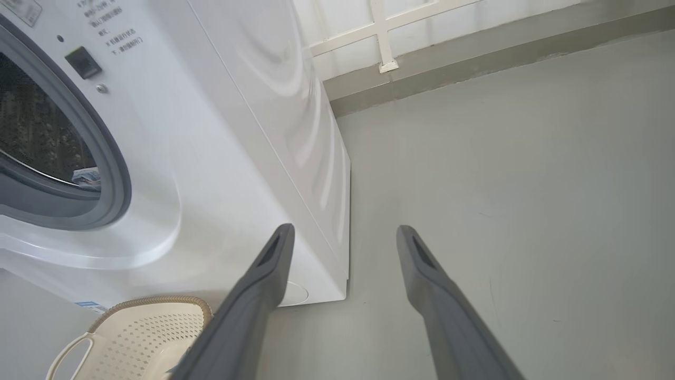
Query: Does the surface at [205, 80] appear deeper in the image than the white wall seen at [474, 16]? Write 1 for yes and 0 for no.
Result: 0
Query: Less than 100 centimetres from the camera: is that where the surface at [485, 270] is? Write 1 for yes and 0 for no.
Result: 1
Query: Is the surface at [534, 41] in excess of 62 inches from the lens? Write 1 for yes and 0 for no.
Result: 0
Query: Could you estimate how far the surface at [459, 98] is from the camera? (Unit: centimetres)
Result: roughly 83.9 centimetres
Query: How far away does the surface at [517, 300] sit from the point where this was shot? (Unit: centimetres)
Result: roughly 37.9 centimetres
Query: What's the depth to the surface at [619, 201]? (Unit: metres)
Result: roughly 0.427 metres
